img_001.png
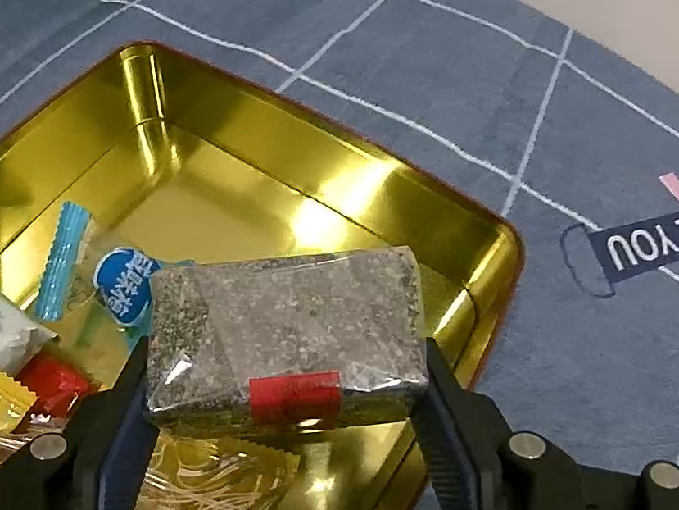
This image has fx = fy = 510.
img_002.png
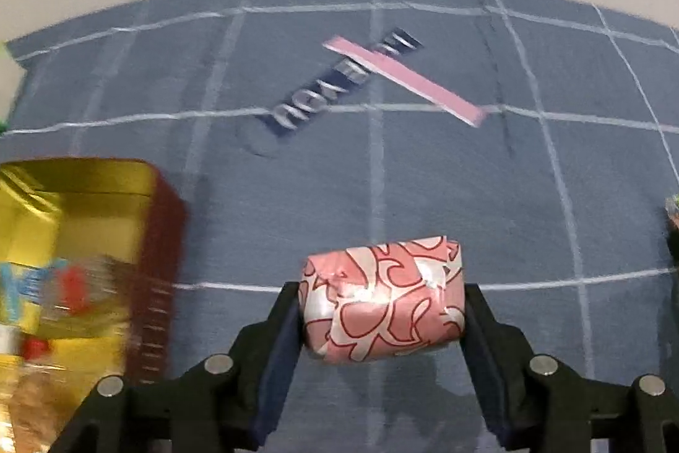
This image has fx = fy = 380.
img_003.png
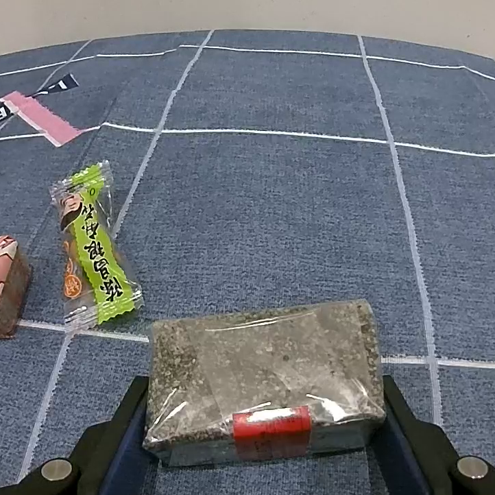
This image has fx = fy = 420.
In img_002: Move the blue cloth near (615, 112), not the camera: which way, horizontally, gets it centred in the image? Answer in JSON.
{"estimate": "left"}
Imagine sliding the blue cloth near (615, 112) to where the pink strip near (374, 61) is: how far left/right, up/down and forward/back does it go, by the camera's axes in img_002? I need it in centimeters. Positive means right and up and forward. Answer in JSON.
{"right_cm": -20.0, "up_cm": 3.3, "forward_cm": 1.1}
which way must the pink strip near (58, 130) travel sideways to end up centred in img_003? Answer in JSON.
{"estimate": "right"}
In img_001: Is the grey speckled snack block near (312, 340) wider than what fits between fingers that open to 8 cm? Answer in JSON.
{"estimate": false}
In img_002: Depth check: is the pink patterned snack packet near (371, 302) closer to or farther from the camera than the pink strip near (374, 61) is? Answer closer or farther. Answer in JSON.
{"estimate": "closer"}
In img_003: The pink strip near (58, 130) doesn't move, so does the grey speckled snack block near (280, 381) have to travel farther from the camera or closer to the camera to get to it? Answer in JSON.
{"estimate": "farther"}
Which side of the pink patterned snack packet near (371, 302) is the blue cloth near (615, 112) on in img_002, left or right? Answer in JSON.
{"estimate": "right"}
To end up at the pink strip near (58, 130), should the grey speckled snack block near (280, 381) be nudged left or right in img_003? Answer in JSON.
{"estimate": "left"}
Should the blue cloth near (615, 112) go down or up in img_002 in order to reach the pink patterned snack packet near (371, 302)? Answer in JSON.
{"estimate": "down"}
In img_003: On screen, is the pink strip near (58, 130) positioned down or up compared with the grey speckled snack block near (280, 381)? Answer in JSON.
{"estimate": "up"}
